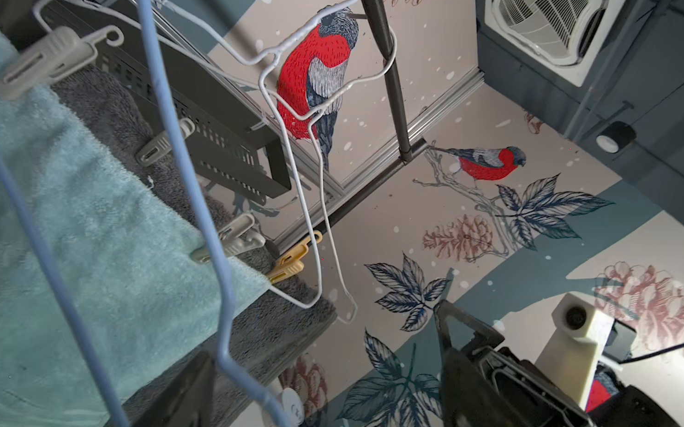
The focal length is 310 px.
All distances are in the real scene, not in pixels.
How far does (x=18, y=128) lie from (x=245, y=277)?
17.7 centimetres

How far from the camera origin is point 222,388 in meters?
0.361

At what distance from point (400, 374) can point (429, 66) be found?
2.394ft

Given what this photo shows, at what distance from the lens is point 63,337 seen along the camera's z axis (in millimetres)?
255

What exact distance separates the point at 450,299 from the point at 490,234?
0.177 meters

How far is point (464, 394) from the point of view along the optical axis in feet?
0.278

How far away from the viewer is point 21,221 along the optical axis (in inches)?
7.69

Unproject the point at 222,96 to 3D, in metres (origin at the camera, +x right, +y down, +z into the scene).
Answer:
(-0.189, -0.173, 0.468)

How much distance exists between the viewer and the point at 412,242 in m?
0.860

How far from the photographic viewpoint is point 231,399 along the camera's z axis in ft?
1.219

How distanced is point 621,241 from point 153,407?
34.29 inches

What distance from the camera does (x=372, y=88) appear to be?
2.426 ft

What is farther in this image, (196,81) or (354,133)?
(354,133)

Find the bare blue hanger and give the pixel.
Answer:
(167, 107)

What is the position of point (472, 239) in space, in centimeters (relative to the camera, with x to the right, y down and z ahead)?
(32.3, 5.6, 80.0)

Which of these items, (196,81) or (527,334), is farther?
(527,334)

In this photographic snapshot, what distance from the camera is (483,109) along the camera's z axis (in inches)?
34.85

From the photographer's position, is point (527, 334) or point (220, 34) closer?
point (220, 34)

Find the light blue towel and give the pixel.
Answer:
(83, 234)
